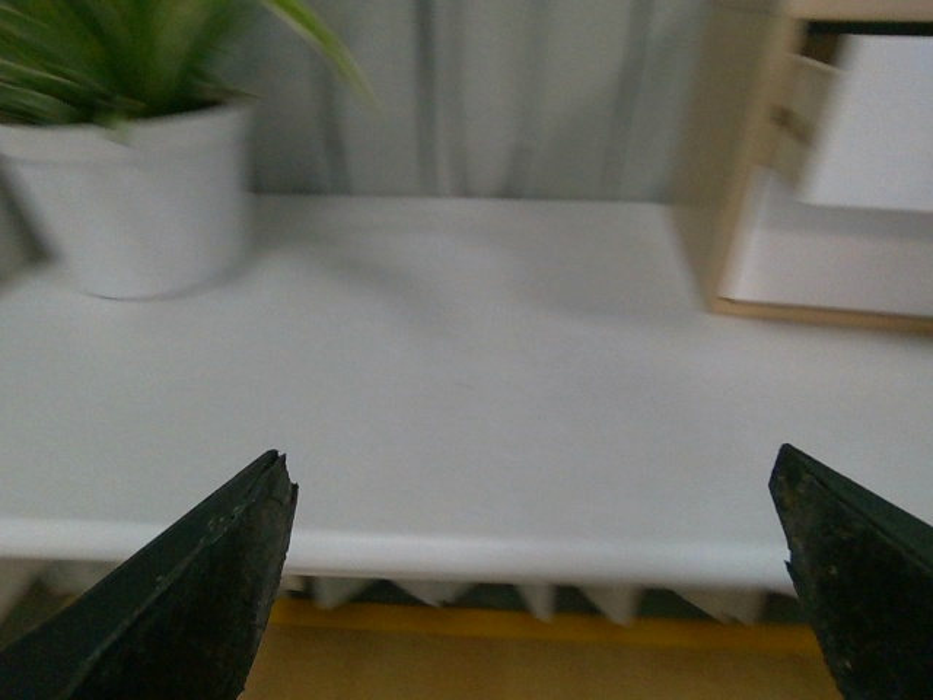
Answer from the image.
Operator: How should I move — left/right, up/down — so the gripper aims at the plant, in cm?
Robot: Left 24.0 cm, up 4.7 cm.
